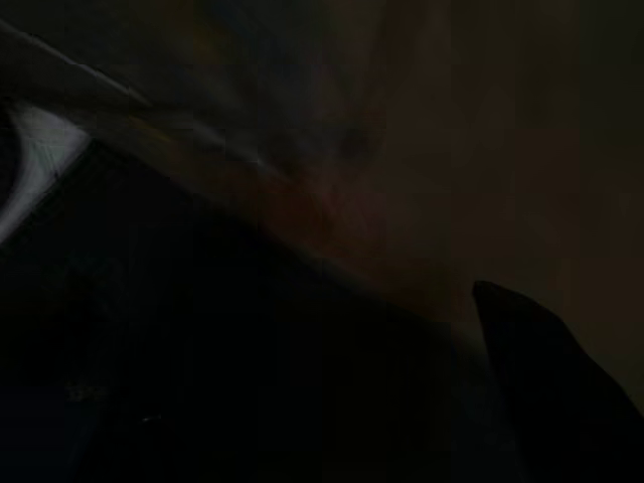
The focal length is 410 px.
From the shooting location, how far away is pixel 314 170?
0.35 m

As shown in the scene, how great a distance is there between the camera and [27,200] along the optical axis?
0.69 meters
